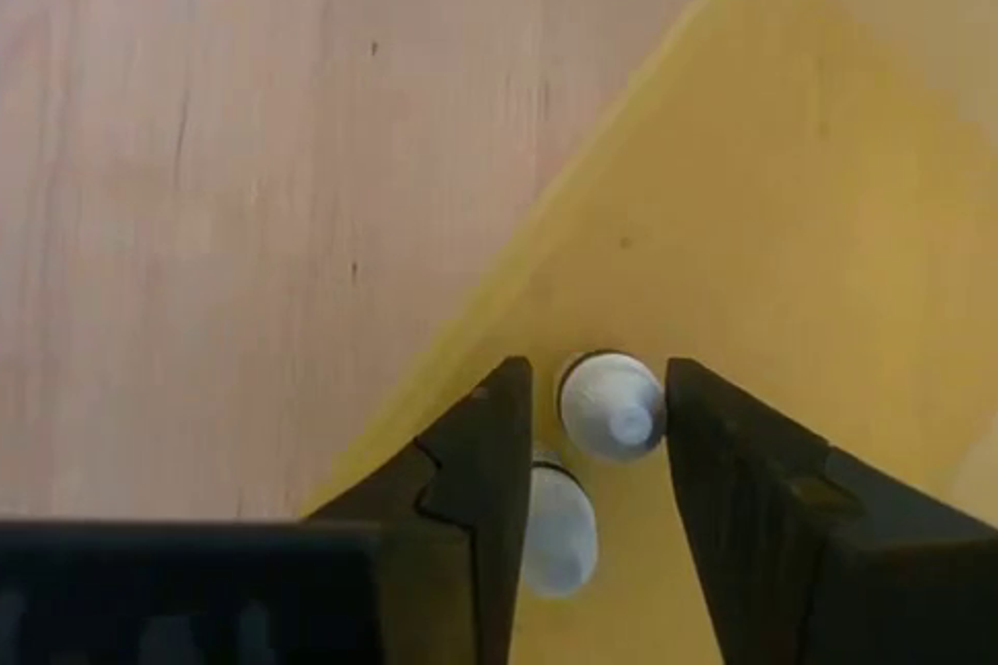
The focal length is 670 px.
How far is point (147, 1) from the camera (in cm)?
13.3
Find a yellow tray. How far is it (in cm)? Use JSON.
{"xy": [838, 233], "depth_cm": 15.0}
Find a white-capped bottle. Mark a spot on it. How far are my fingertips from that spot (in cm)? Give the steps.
Where the fingertips would meet: pixel (595, 409), depth ≈ 10.9 cm
White-capped bottle: pixel (610, 404), depth ≈ 10.4 cm
Ahead = object depth − fingertip depth = 10.4 − 10.9 = -0.5 cm
Right of the fingertips ≈ 0.2 cm
Down from the fingertips ≈ -0.2 cm
Straight-line distance = √(ahead² + right² + down²) = √((-0.5)² + 0.2² + (-0.2)²) = 0.6 cm
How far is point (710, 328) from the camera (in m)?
0.146
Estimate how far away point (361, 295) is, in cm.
13.6
